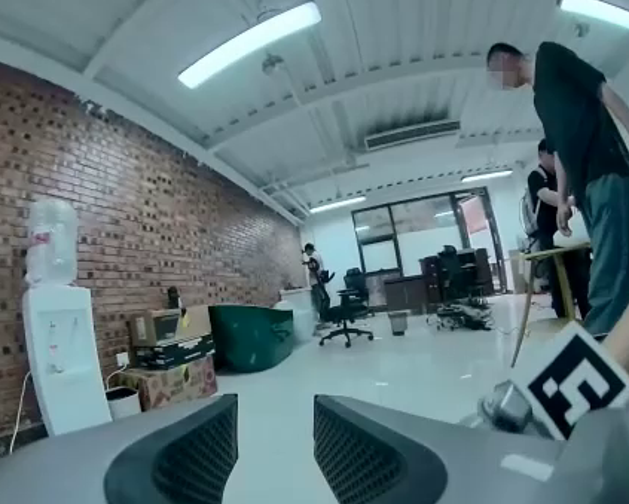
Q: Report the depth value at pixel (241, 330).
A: Approximately 177.5cm
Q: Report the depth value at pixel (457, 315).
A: Approximately 257.7cm
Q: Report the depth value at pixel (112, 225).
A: Approximately 124.3cm
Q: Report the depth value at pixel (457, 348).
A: Approximately 181.1cm
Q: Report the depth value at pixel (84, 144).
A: Approximately 107.1cm
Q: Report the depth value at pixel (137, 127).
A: Approximately 159.5cm
